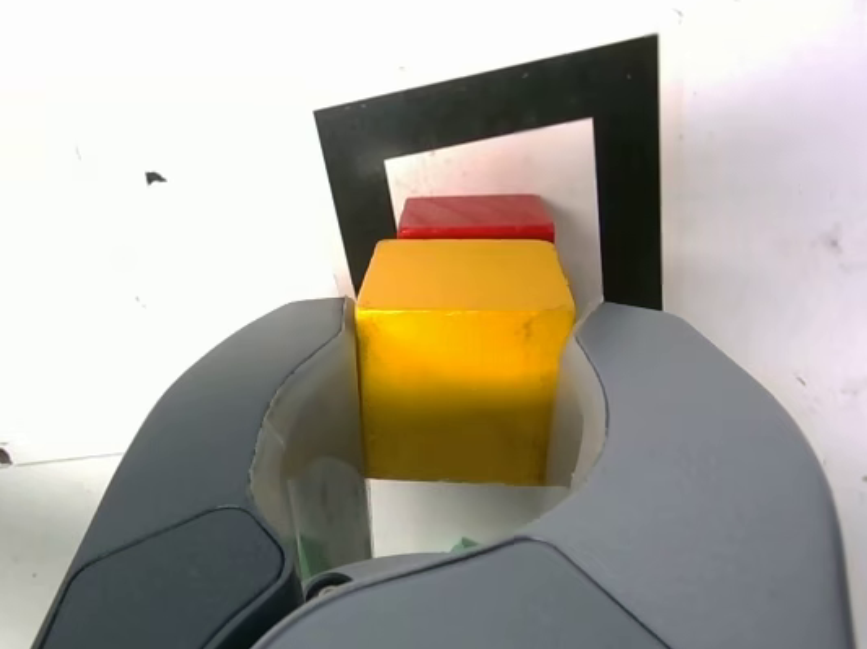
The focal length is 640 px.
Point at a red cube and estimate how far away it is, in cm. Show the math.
Location: (472, 215)
Opposite edges: (403, 215), (551, 218)
Apparent size = sqrt((551 - 403)^2 + (218 - 215)^2) = 148 px
Physical size: about 3.9 cm
Depth = focal length * physical size / apparent size = 640 * 3.9 / 148 = 16.9 cm
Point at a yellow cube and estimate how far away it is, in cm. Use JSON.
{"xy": [464, 321], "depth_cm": 11.0}
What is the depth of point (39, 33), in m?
0.190
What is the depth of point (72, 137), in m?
0.203
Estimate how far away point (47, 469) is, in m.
0.267
